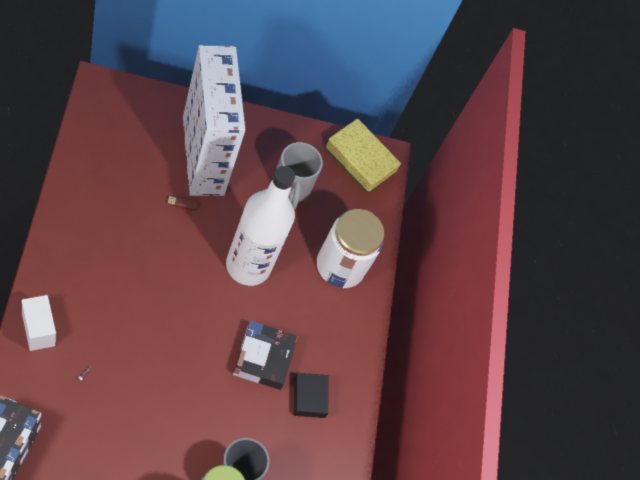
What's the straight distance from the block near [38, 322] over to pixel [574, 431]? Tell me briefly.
About 1.68 m, straight-line.
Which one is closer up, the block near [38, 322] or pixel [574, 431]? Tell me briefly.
The block near [38, 322] is closer to the camera.
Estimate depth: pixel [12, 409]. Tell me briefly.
1.61 m from the camera.
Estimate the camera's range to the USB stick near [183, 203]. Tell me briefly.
Close to 1.89 m.
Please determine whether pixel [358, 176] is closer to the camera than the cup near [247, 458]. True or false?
False
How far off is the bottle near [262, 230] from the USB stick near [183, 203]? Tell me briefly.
~0.24 m
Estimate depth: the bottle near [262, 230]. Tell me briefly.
1.70 m.
